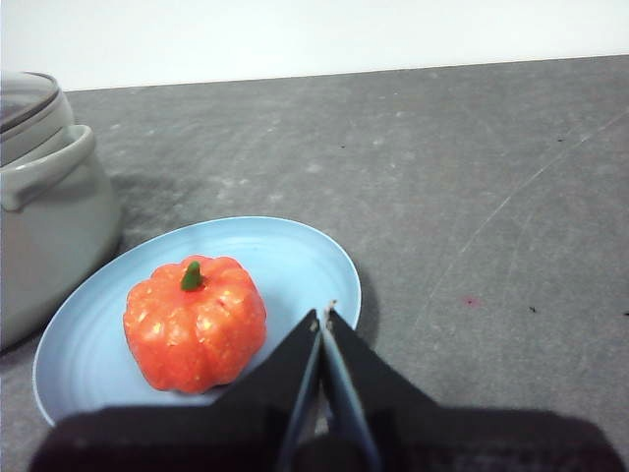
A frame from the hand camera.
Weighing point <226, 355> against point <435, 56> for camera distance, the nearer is point <226, 355>.
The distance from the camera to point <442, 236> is 34.7 cm.
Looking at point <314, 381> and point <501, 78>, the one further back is point <501, 78>.
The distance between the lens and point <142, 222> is 42.4 cm.
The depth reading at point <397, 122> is 54.3 cm.
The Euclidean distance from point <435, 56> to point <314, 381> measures 69.9 cm.
